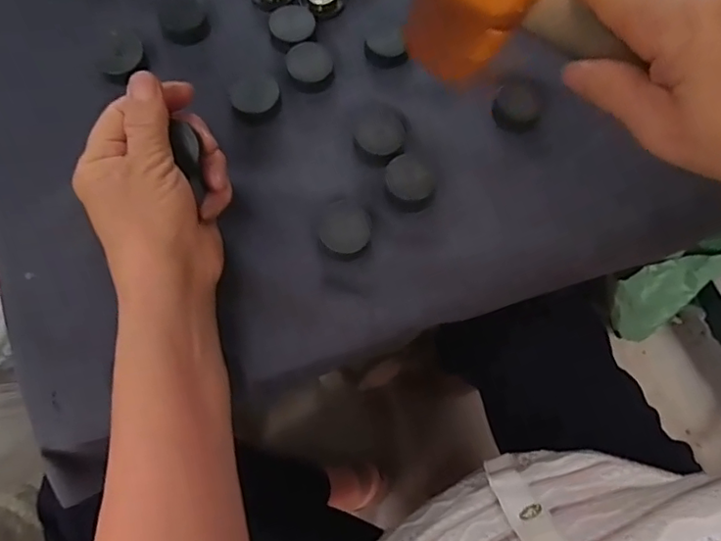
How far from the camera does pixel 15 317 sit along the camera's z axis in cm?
33.7

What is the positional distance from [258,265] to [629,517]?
23.0 cm

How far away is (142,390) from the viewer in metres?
0.274

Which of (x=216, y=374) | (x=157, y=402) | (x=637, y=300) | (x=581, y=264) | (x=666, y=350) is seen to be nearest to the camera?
(x=157, y=402)

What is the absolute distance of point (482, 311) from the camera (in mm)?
349

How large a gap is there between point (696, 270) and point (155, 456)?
70.6cm

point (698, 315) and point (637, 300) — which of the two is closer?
point (637, 300)

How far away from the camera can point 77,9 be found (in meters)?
0.419

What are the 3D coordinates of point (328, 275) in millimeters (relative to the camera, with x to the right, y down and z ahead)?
(-19, 3, 340)

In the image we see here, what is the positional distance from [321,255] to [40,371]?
0.571ft

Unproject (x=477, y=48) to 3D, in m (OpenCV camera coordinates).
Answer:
(0.058, -0.110, 0.281)

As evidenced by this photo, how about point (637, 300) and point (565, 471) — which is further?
point (637, 300)

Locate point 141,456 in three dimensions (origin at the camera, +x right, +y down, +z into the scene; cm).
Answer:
(-10.3, 8.8, 26.6)

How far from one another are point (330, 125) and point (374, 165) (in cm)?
4.5

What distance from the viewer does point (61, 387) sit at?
0.325m

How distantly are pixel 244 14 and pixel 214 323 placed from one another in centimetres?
24.1

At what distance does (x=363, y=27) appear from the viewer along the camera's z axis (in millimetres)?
406

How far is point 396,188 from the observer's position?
0.352 metres

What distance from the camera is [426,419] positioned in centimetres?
79.2

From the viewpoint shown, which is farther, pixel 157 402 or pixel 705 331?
pixel 705 331

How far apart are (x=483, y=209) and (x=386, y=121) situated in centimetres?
8.6

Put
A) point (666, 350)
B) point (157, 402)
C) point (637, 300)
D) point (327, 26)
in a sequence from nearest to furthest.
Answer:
point (157, 402) < point (327, 26) < point (637, 300) < point (666, 350)

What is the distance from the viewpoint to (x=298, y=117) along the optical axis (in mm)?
388
